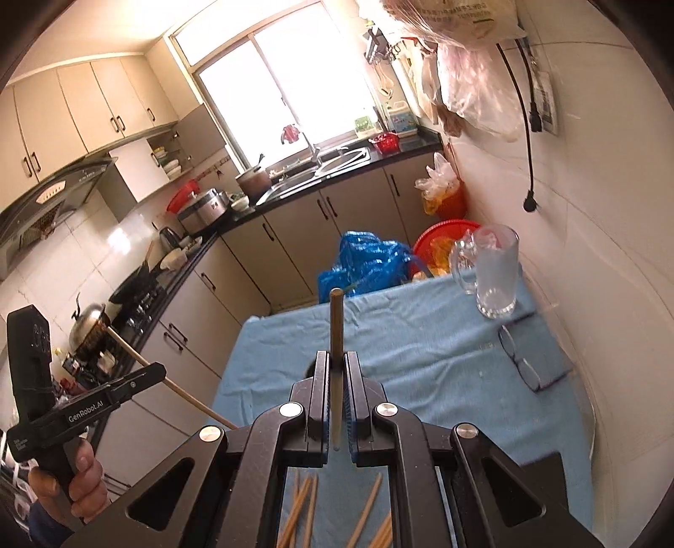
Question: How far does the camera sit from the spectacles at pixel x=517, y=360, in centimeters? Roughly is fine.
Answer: Somewhere near 32 cm.

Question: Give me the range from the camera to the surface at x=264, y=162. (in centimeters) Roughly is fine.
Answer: Around 171 cm.

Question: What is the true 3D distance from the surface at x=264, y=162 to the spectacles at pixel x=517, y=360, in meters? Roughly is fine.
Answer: About 1.92 m.

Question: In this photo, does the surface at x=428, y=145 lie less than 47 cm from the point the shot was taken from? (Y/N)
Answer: N

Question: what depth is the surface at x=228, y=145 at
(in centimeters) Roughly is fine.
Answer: 166 cm, roughly.

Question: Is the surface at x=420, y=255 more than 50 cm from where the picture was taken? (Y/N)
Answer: Y

